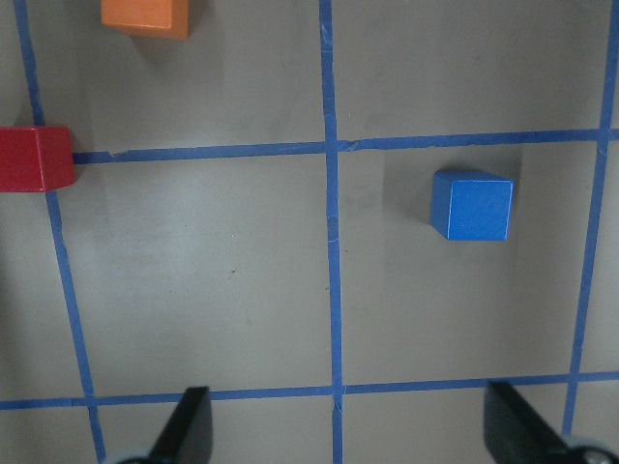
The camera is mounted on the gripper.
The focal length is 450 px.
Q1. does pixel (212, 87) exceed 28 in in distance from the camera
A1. no

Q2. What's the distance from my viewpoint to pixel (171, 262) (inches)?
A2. 16.2 in

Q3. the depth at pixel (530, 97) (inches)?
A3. 14.9 in

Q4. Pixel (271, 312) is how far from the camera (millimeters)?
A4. 425 mm

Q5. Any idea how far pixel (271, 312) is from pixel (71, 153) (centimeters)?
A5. 22.4 cm

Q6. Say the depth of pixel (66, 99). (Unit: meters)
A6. 0.373 m

